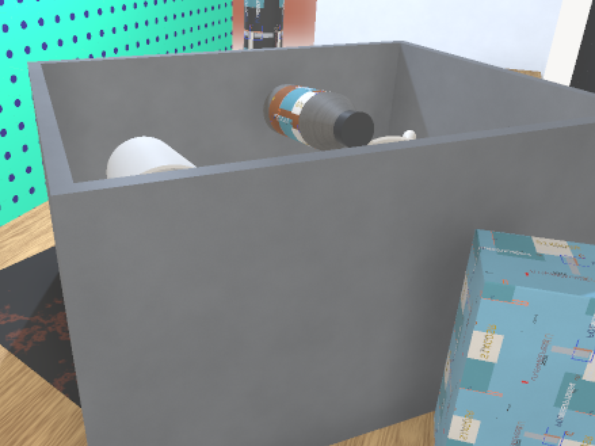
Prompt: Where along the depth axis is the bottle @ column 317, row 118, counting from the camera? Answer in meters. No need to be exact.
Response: About 0.46 m

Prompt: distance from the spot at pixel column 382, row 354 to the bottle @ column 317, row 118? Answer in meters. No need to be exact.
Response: About 0.20 m

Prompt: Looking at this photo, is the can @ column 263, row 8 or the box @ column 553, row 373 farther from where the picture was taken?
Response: The can

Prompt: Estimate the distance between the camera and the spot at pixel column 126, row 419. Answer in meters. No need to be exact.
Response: About 0.31 m

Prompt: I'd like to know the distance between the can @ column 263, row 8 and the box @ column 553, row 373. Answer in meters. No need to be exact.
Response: About 0.55 m

